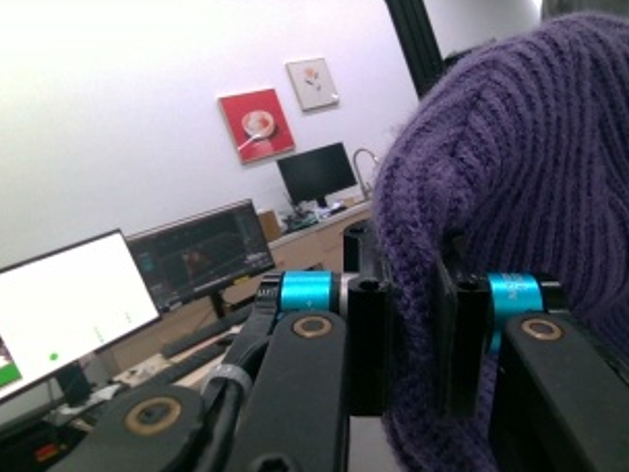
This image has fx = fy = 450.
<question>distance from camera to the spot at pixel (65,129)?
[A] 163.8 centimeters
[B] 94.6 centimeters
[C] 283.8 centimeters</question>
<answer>[C]</answer>
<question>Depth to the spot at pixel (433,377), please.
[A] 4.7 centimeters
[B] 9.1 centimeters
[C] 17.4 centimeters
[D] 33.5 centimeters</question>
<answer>[B]</answer>
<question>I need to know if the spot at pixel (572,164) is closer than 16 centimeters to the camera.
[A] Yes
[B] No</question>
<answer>[A]</answer>
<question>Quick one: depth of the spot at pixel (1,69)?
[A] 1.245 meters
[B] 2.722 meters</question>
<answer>[B]</answer>
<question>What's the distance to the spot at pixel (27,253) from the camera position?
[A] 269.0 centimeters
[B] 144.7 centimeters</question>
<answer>[A]</answer>
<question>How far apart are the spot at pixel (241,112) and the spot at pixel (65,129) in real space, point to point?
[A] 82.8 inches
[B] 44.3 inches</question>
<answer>[B]</answer>
